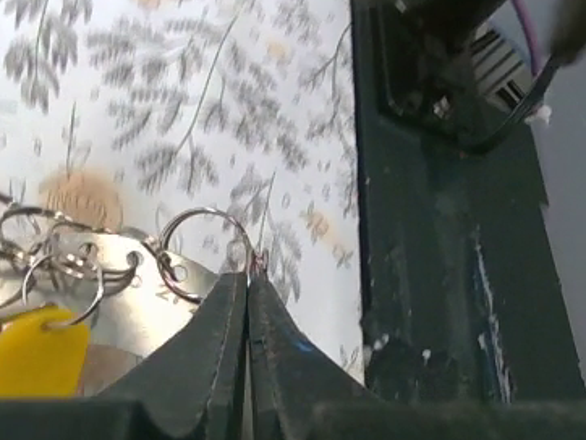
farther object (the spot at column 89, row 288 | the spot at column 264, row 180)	the spot at column 264, row 180
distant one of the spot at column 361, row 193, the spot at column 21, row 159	the spot at column 361, row 193
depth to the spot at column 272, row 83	298 mm
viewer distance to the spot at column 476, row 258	310 mm
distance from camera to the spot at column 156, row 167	238 mm
